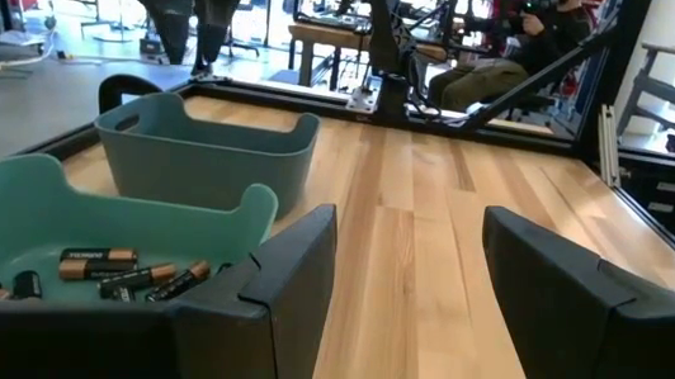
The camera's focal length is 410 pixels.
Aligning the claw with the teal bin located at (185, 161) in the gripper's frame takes 18.5cm to the left and 7.8cm down.
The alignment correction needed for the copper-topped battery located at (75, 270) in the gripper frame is 23.0cm to the left and 12.4cm down.
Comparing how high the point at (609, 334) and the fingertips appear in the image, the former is lower.
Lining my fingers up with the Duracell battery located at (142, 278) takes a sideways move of 18.1cm to the left.
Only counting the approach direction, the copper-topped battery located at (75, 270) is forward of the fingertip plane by 15.2cm.
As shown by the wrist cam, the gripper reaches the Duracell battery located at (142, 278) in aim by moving down.
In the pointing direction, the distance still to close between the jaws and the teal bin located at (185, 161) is 25.3cm.
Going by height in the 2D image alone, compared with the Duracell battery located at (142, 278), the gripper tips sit higher.
